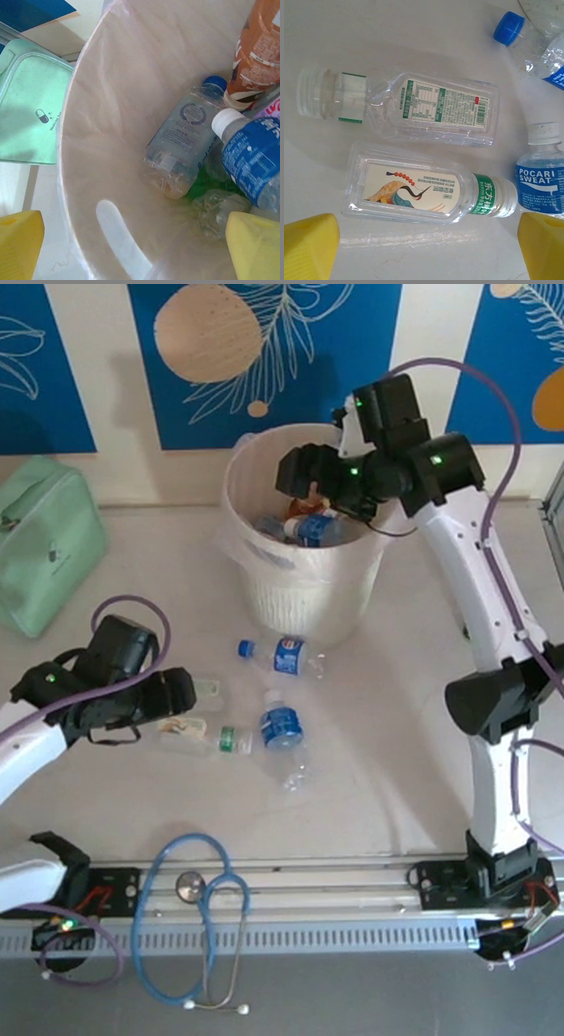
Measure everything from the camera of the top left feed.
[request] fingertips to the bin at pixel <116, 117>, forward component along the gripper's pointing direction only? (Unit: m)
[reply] 0.148 meters.
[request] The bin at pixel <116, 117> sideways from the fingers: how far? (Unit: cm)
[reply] Left 1.8 centimeters.
